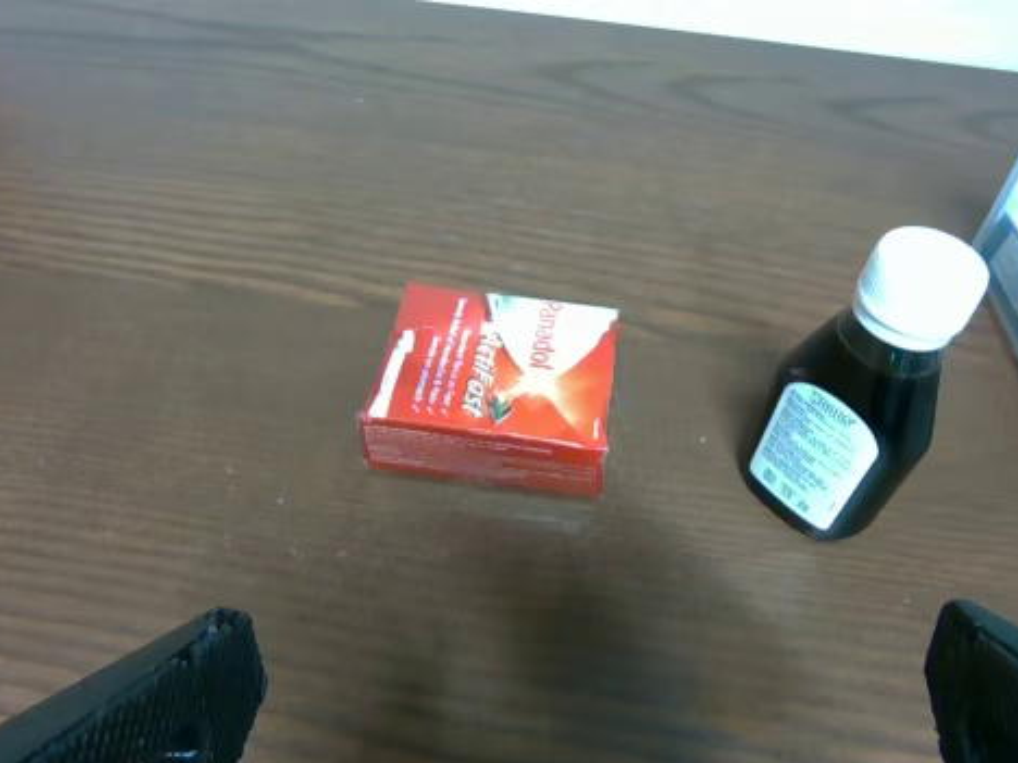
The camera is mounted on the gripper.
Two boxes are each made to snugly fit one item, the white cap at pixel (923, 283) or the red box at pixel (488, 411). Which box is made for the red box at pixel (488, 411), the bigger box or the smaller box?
The bigger box.
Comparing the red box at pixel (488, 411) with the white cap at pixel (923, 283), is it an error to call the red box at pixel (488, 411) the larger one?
No.
